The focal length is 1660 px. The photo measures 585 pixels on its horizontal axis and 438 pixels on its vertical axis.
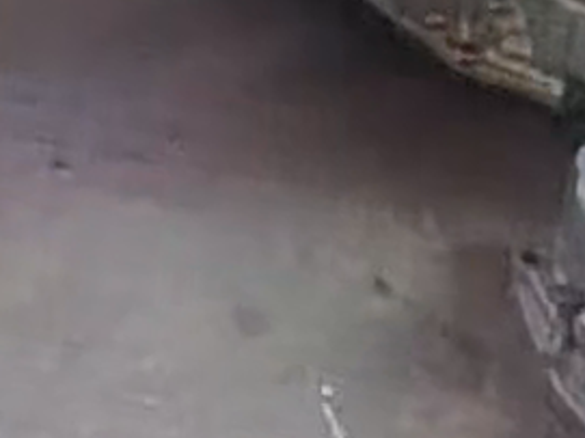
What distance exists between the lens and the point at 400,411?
682mm

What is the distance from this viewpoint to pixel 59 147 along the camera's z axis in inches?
32.67

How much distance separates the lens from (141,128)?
84.2 centimetres

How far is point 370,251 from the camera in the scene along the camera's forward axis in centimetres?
77.1

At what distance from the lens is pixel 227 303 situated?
742 mm

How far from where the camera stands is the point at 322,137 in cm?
84.4

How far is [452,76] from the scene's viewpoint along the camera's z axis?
884mm

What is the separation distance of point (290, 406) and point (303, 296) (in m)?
0.07

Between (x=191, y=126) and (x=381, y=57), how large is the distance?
11.9 cm

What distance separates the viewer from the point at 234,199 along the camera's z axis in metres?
0.80

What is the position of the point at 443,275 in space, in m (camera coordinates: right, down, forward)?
(0.069, 0.025, 0.755)

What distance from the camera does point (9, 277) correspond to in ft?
2.47

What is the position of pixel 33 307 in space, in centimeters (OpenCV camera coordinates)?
(-11.4, 3.9, 73.8)

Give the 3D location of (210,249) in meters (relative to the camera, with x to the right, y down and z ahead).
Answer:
(-0.038, 0.014, 0.769)
